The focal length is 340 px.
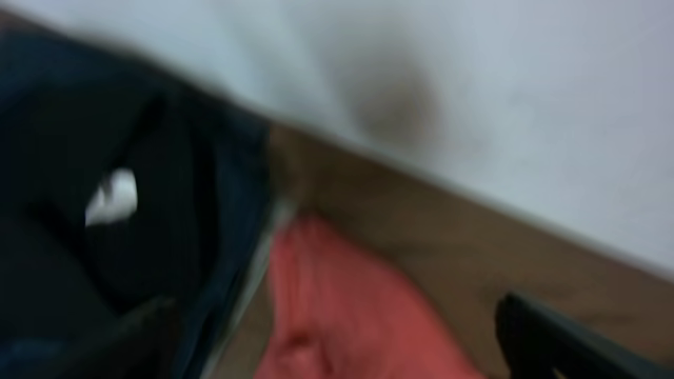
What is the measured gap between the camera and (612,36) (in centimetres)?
18.3

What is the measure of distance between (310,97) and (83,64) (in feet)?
0.602

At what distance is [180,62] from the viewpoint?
13.89 inches

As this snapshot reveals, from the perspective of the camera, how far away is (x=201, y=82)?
1.207ft

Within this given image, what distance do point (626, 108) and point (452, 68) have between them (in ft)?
0.365

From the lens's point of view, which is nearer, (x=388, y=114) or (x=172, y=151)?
(x=172, y=151)

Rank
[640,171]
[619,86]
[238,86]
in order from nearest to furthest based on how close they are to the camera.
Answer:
[619,86] < [640,171] < [238,86]

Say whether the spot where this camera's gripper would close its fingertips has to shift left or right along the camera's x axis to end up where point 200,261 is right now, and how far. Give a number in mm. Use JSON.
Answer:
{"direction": "left", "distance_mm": 94}

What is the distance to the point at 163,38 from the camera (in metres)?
0.329

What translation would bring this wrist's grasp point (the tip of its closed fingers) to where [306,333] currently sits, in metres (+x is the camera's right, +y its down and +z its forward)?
(-0.029, 0.095, 0.211)

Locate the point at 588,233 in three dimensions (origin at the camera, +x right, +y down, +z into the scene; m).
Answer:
(0.266, 0.047, 0.364)

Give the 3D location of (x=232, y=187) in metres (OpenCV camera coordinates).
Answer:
(-0.083, -0.002, 0.264)

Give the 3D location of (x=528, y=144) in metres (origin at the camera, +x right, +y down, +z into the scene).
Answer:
(0.151, -0.036, 0.273)

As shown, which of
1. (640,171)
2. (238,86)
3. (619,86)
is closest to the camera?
(619,86)

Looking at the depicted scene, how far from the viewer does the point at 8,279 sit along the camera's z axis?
190 mm

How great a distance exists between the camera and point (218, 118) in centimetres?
32.6

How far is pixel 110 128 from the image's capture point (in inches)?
8.54

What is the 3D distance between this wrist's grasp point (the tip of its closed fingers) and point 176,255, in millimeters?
168

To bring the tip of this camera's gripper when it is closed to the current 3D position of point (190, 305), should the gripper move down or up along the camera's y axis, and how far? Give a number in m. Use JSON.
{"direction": "down", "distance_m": 0.045}

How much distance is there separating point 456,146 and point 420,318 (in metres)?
0.166

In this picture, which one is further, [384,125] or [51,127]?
[384,125]

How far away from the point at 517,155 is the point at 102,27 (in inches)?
16.98

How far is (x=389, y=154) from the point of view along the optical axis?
14.22 inches

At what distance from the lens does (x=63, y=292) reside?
0.197 metres

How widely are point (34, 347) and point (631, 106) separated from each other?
40.6 cm

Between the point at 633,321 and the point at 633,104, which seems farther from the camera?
the point at 633,321

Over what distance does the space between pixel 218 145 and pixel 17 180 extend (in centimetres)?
12.2
